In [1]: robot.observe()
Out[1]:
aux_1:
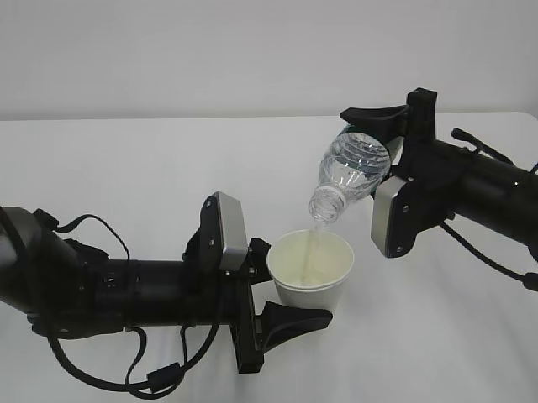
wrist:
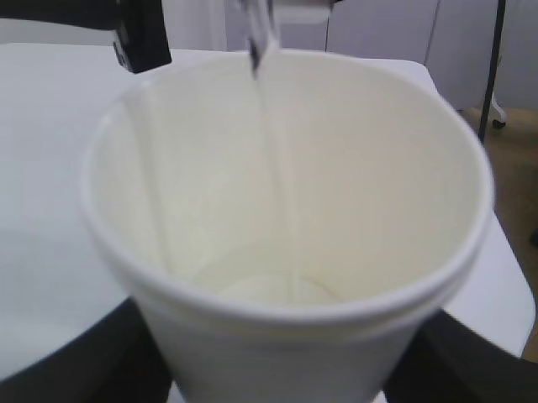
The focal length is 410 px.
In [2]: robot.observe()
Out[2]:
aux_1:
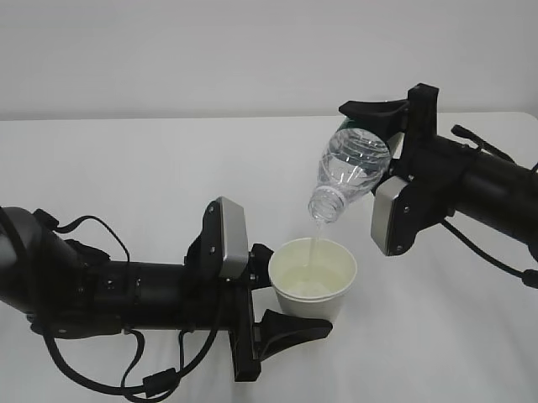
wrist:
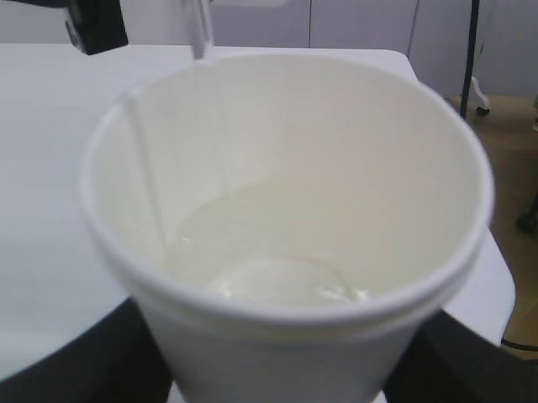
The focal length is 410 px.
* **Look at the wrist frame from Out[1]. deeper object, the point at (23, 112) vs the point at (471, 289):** point at (23, 112)
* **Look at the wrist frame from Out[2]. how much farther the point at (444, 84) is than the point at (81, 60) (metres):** 1.054
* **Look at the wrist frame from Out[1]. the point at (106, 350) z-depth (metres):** 0.070
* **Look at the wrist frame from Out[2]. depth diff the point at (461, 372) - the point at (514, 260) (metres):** -0.949
